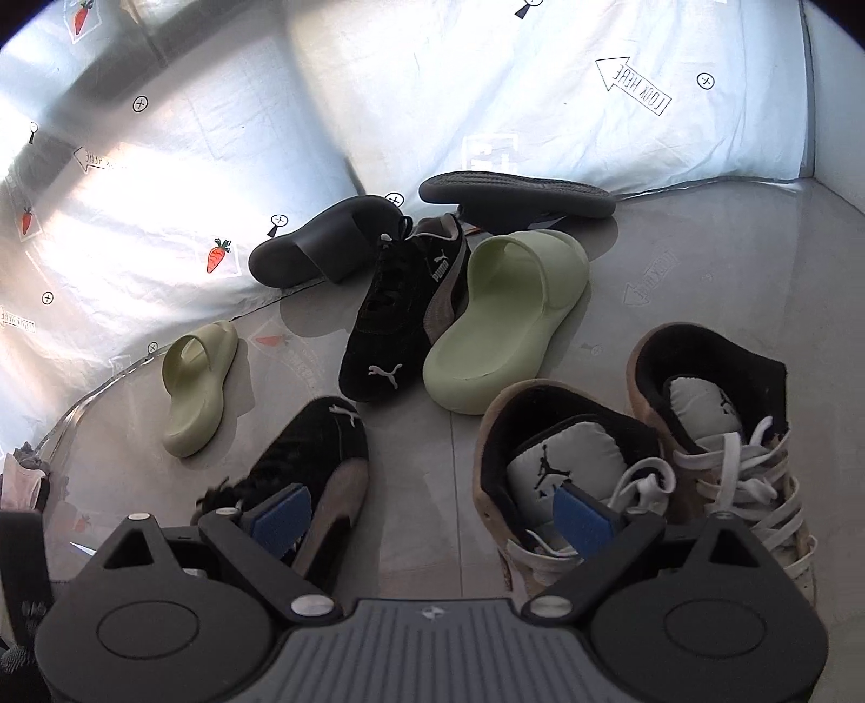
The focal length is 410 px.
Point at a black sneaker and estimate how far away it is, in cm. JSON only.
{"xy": [410, 306], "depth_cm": 38.2}
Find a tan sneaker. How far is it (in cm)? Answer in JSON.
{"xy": [713, 399], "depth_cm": 19.4}
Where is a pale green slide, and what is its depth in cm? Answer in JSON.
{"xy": [527, 279], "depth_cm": 37.8}
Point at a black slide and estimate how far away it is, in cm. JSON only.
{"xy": [500, 203], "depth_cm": 46.4}
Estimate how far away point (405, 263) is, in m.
0.393
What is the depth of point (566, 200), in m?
0.465
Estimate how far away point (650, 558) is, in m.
0.073
